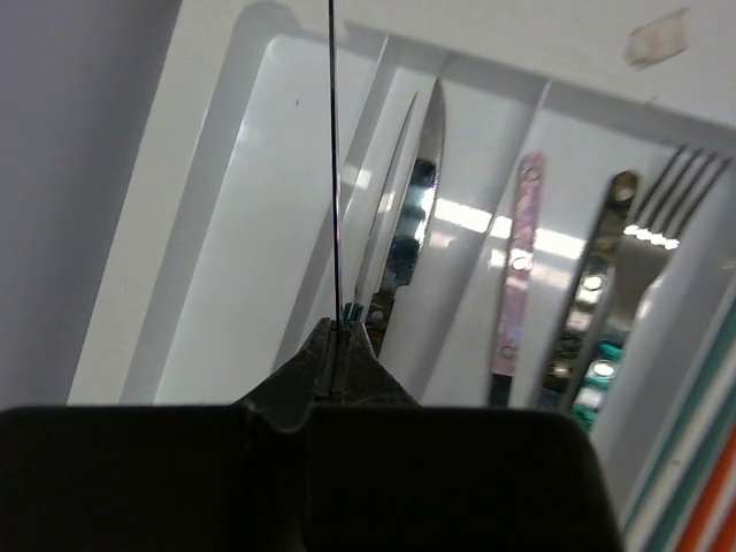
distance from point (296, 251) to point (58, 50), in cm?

17.8 cm

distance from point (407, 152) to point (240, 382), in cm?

16.9 cm

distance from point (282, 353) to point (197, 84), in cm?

17.5 cm

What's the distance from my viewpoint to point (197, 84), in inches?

11.0 in

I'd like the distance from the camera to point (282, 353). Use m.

0.269 m

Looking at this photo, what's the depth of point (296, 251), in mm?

266 mm

